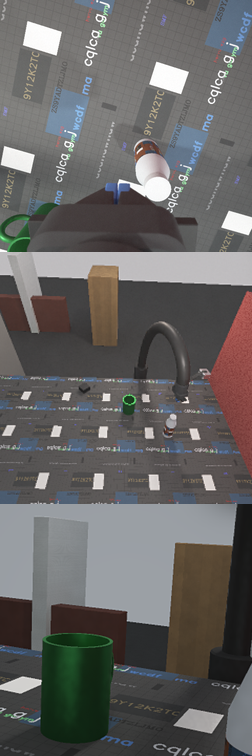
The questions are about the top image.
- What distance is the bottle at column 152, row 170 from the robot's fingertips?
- 0.085 meters
